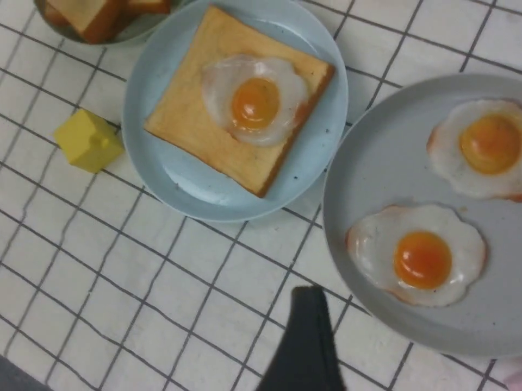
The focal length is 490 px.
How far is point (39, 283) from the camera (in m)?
0.439
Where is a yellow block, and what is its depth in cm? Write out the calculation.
Position in the image: (88, 140)
Endpoints: (68, 118), (109, 164)
Size in the image = sqrt((109 - 68)^2 + (164 - 118)^2) = 62 px
Real size ≈ 5.0 cm
Depth = focal length * real size / size in the image = 490 * 5.0 / 62 = 39.5 cm
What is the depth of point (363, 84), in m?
0.378
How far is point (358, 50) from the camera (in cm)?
38.4
